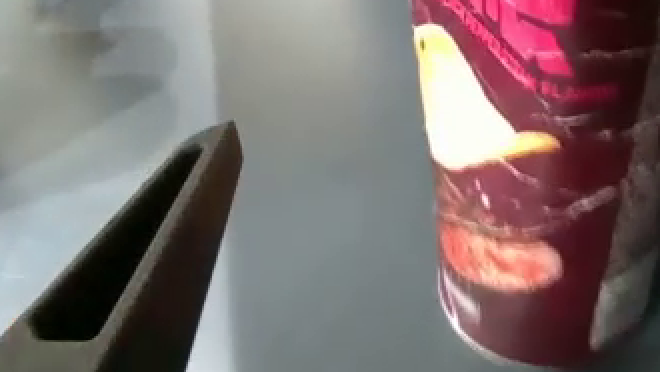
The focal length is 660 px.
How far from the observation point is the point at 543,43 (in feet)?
0.345

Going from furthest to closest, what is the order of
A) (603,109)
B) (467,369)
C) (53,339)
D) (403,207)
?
(403,207) → (467,369) → (603,109) → (53,339)

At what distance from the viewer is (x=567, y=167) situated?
0.124 meters

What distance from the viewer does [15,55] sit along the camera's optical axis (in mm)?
371

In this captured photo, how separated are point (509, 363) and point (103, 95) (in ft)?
0.758

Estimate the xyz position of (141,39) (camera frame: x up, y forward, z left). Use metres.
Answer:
(0.076, 0.357, 0.095)

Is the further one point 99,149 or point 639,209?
point 99,149

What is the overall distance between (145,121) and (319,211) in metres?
0.104

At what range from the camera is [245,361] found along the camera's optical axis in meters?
0.220

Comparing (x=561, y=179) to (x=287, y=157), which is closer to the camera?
(x=561, y=179)

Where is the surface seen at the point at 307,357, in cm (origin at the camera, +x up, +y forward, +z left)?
(-5.5, 21.6, 0.6)

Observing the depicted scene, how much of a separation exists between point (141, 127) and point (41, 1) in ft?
0.487

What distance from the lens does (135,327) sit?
8.7cm

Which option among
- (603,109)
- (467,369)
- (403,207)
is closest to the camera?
(603,109)

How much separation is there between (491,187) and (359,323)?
96 mm

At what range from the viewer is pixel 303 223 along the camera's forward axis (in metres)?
0.252

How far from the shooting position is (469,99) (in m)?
0.127

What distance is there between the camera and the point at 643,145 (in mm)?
119

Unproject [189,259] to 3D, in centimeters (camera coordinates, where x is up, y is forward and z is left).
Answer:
(-1.1, 10.5, 2.1)

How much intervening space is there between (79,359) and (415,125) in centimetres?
20.8

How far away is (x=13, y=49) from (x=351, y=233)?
0.765ft

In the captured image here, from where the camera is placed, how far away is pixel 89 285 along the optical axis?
0.093 m

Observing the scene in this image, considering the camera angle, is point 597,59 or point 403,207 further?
point 403,207
